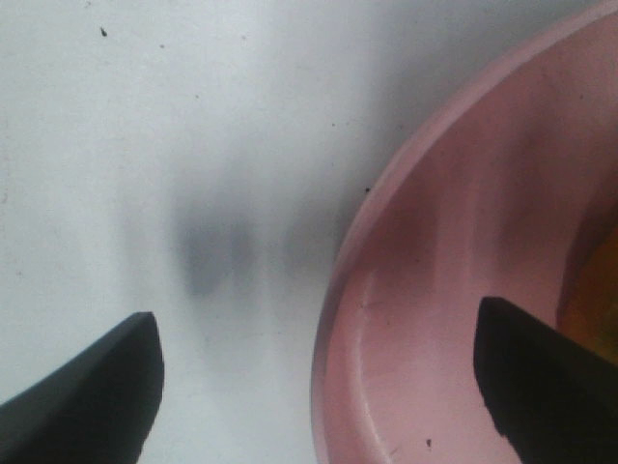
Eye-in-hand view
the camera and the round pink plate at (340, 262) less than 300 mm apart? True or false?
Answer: true
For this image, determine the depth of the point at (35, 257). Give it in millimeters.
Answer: 123 mm
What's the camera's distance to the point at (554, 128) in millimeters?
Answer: 124 mm
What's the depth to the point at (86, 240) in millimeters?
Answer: 123 mm
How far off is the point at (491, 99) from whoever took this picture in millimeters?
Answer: 120 mm
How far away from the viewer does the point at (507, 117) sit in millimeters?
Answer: 121 mm
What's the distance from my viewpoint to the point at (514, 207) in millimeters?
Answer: 130 mm
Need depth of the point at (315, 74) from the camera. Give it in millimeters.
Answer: 119 mm
